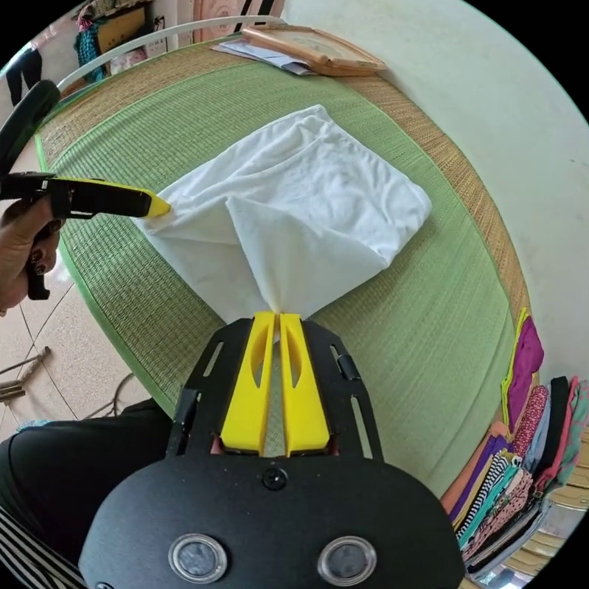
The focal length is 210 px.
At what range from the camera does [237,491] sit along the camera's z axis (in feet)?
0.114

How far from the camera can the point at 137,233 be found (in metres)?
0.214

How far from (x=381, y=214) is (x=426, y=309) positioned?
176mm

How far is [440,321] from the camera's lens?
328mm

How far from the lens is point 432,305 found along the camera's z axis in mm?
327

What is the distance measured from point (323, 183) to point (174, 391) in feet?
1.113

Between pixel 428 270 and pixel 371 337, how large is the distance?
7.07 inches

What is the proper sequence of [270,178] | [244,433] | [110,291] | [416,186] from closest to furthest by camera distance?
1. [244,433]
2. [110,291]
3. [270,178]
4. [416,186]

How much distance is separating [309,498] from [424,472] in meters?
0.461

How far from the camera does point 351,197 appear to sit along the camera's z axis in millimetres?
295

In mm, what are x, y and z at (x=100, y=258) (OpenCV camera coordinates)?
(-249, -56, 194)

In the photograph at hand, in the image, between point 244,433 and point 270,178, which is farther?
point 270,178

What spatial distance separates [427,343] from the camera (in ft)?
1.023

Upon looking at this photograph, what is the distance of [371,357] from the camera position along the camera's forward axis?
0.276 m

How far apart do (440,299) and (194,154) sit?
47.6cm

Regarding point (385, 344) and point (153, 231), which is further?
point (385, 344)

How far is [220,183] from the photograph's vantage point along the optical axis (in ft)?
0.768

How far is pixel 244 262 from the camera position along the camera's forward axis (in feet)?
0.761

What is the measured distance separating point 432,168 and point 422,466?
26.00 inches

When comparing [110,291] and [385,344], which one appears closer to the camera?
[110,291]

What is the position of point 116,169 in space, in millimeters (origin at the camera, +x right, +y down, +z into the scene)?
(-269, -207, 215)

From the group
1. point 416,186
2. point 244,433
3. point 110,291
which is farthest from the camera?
point 416,186

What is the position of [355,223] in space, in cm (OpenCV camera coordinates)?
(9.0, -10.5, 29.1)
